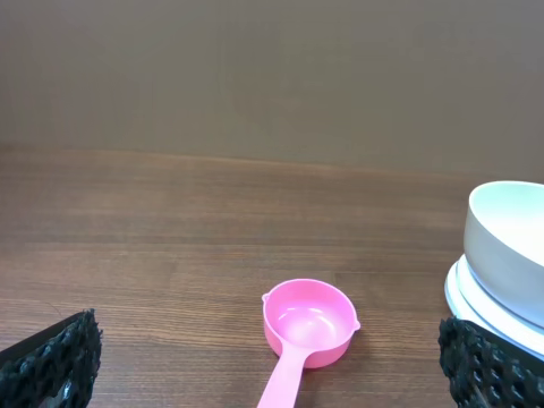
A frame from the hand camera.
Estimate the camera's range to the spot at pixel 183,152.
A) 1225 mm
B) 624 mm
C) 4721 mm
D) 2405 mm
B
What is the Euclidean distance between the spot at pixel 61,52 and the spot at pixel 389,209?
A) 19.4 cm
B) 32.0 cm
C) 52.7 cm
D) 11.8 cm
C
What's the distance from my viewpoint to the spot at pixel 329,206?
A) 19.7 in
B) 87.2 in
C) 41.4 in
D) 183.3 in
A
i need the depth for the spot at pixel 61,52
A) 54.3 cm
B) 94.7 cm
A
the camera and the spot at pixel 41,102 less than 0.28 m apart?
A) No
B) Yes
A
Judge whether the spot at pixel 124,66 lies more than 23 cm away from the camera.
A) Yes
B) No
A
